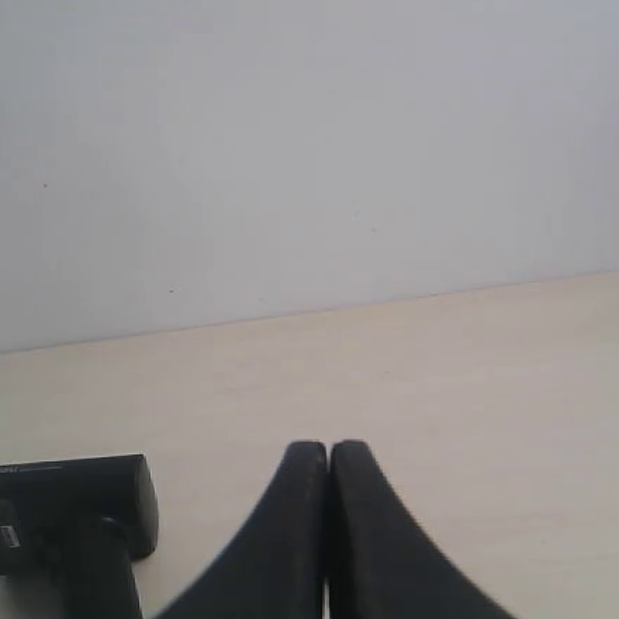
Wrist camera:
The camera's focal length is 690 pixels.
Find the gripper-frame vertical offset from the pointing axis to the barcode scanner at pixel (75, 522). Move the gripper 18.0cm down.
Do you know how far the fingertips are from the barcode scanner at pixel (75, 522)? It's 31.5cm.
